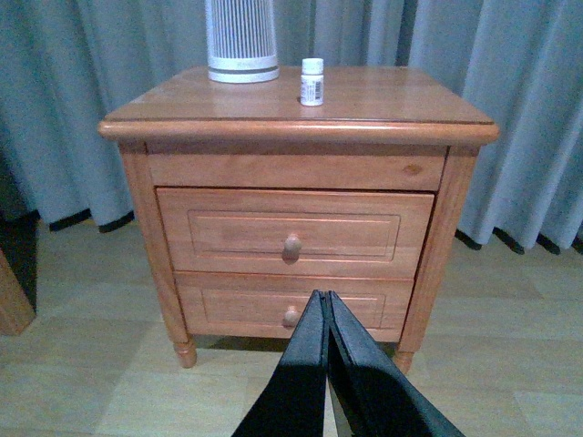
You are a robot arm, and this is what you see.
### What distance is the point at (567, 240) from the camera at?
1.008 m.

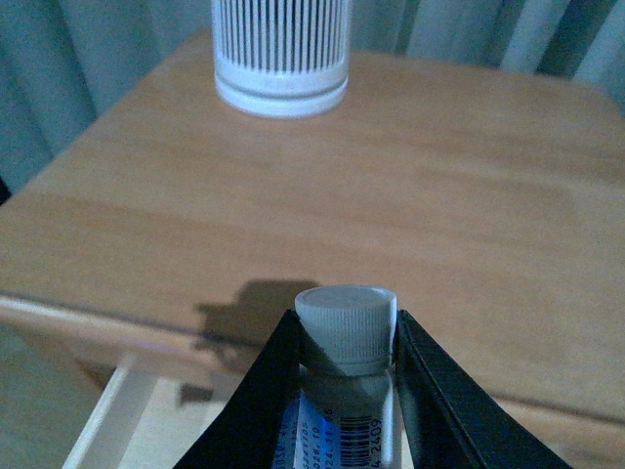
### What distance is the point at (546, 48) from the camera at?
0.520 m.

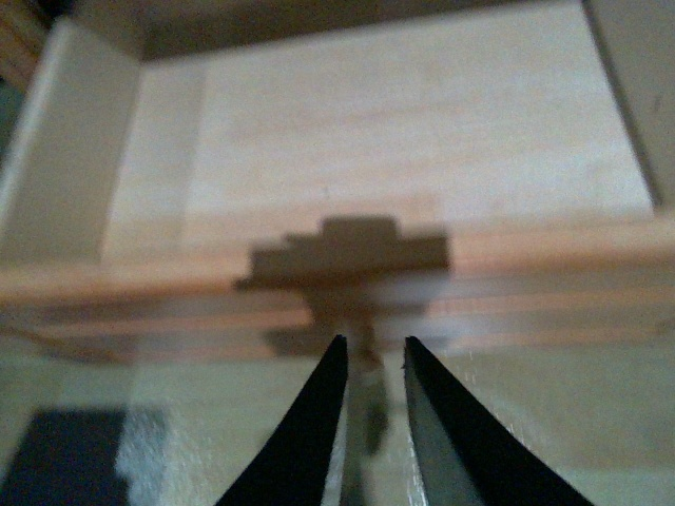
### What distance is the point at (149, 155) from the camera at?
0.319 m.

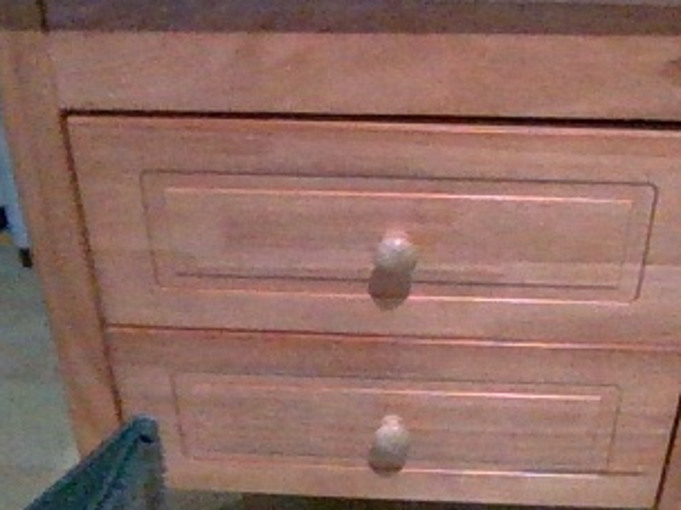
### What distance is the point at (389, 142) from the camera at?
0.502 m.

